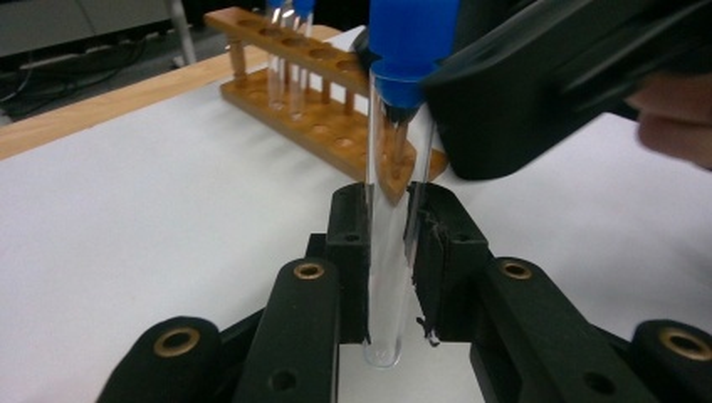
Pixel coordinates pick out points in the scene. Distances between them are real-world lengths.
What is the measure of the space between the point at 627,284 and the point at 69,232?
389 millimetres

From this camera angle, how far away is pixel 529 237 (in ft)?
0.898

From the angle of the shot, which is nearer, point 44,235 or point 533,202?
point 44,235

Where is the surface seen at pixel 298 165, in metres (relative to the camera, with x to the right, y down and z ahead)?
(-0.051, -0.032, 0.319)

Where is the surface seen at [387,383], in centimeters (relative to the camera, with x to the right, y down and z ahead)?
(1.7, 9.7, 19.4)

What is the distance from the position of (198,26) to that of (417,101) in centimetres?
248.8

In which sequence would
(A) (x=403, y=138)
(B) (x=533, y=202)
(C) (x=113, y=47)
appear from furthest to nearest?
1. (C) (x=113, y=47)
2. (B) (x=533, y=202)
3. (A) (x=403, y=138)

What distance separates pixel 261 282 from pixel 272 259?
0.019 meters

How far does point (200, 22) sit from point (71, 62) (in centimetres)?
70.9

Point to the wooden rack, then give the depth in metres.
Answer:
(328, 93), 0.361 metres

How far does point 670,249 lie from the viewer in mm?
273

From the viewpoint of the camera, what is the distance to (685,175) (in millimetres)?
340

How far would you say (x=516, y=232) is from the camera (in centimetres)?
27.6

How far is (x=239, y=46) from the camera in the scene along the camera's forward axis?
353 mm

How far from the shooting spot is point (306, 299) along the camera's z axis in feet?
0.205

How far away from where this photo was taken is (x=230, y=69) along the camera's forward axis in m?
0.487

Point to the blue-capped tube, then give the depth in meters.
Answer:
[387,252], 0.081 meters

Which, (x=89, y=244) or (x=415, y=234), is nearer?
(x=415, y=234)

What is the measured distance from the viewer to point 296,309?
0.060 meters
